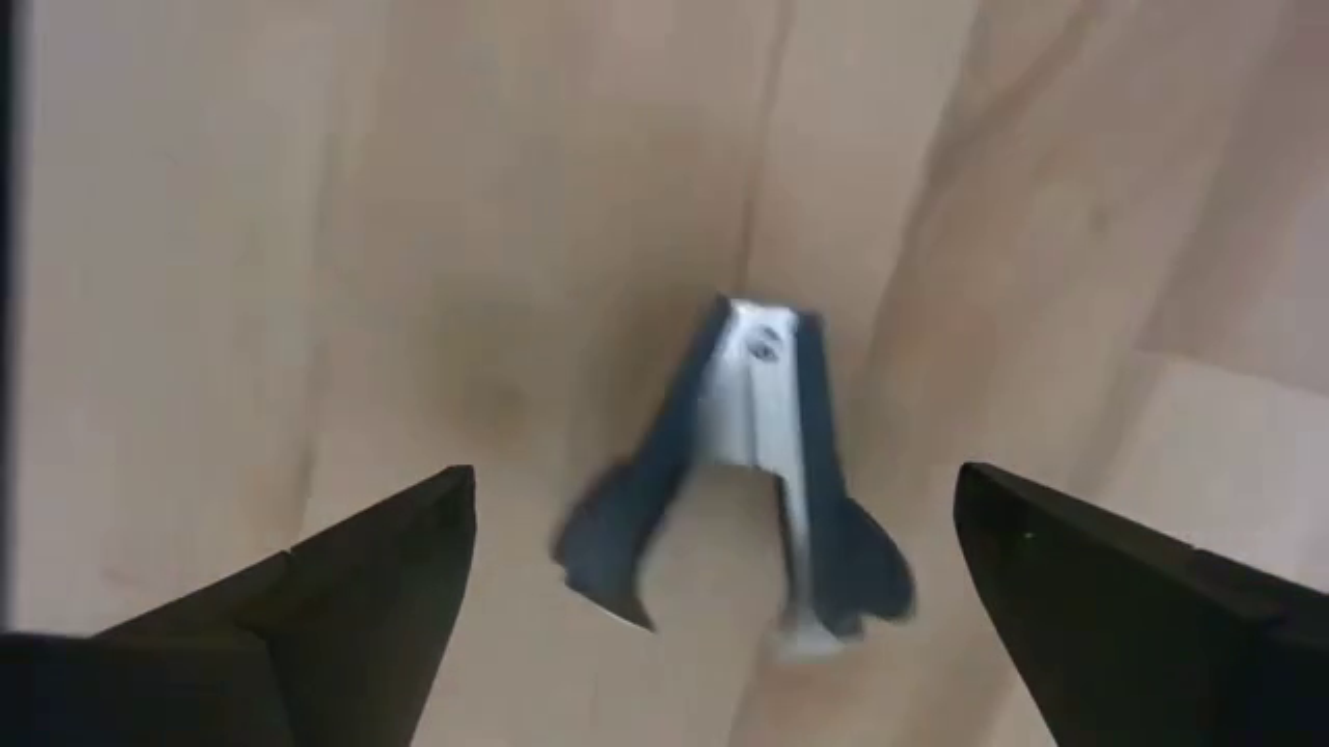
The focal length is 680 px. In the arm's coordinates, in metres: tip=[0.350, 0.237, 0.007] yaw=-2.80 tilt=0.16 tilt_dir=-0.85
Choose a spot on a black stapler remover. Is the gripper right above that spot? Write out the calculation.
Black stapler remover: at (744, 411)
Going straight down, the gripper lands at: (721, 452)
Offset right in the picture ~ 0.003 m
Offset up in the picture ~ 0.013 m
Picture right, in the arm's axes = (cos(yaw), sin(yaw)) = (cos(-2.80), sin(-2.80)) = (-0.942, -0.335)
Picture up, in the arm's axes = (-sin(yaw), cos(yaw)) = (0.335, -0.942)
Move = offset right * picture right + offset up * picture up = 0.003 * (-0.942, -0.335) + 0.013 * (0.335, -0.942) = (0.002, -0.013) m
Target = tip + move = (0.350, 0.237) + (0.002, -0.013) = (0.352, 0.224) m
Distance to move = sqrt(0.002**2 + (-0.013)**2) = 0.013 m
Lined up (within 0.02 m)? 0.013 < 0.02, so yes
